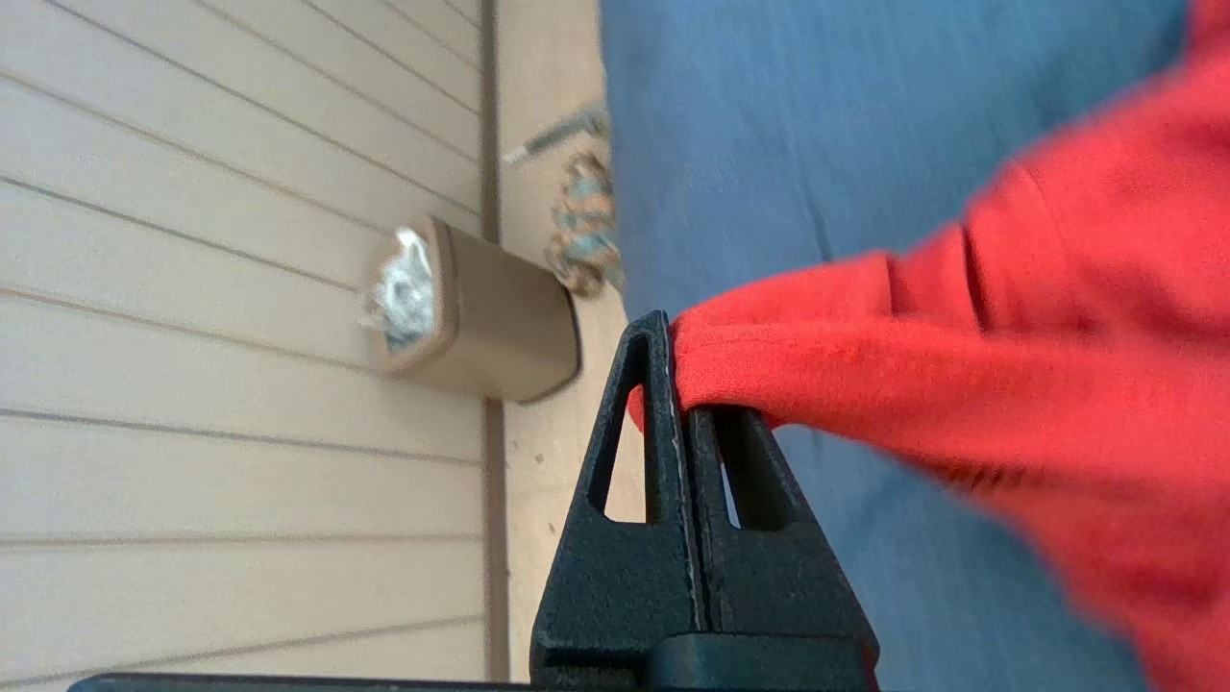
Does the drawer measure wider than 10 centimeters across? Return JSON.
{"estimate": null}

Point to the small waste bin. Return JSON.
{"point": [472, 321]}

